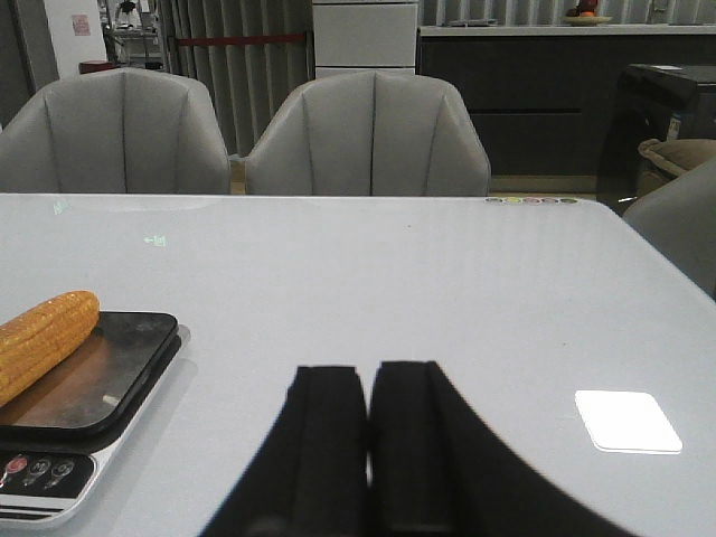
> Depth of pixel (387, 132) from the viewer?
approx. 1.131 meters
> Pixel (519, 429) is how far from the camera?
approx. 0.385 meters
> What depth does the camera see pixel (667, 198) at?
approx. 0.728 meters
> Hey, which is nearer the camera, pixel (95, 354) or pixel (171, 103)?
pixel (95, 354)
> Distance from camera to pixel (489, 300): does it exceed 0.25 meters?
yes
